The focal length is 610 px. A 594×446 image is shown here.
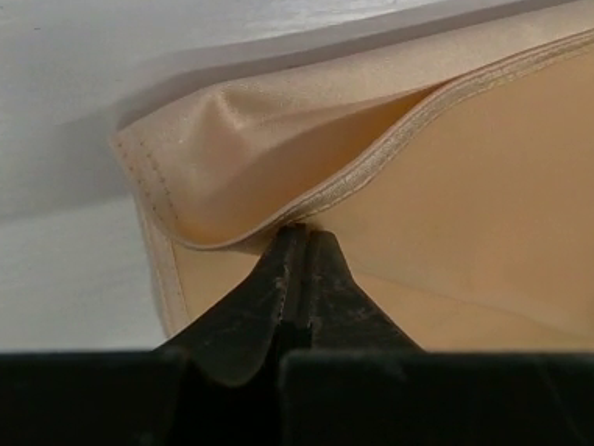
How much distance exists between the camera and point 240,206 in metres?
0.168

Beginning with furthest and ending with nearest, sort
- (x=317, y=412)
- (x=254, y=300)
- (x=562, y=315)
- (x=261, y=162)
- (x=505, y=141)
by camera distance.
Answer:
(x=562, y=315), (x=505, y=141), (x=261, y=162), (x=254, y=300), (x=317, y=412)

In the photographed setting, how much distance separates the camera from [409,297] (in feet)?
0.696

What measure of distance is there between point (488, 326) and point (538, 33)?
0.118 meters

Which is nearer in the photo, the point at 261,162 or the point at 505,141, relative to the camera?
the point at 261,162

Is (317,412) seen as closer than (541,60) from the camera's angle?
Yes

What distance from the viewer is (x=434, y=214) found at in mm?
195

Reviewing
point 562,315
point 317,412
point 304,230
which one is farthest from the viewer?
point 562,315

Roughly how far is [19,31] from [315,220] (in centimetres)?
9.0

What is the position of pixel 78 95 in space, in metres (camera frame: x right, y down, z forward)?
(-0.051, -0.030, 0.142)

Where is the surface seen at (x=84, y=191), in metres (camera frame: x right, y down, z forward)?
(-0.053, -0.008, 0.157)

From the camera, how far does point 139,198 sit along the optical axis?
0.158 m

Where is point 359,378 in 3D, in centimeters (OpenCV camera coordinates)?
(0.3, 0.8, 3.4)

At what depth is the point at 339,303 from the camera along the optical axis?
96 millimetres

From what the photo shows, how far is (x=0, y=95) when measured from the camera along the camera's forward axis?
13.7cm

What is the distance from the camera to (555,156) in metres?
0.198

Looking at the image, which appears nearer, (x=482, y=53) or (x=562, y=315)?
(x=482, y=53)

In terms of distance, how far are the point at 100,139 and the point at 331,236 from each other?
62 mm

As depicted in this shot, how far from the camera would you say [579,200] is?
21.3 centimetres

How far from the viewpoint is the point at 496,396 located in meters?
0.033

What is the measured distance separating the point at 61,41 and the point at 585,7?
0.141 meters

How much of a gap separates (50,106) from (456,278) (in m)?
0.142

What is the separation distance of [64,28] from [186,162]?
1.65 inches
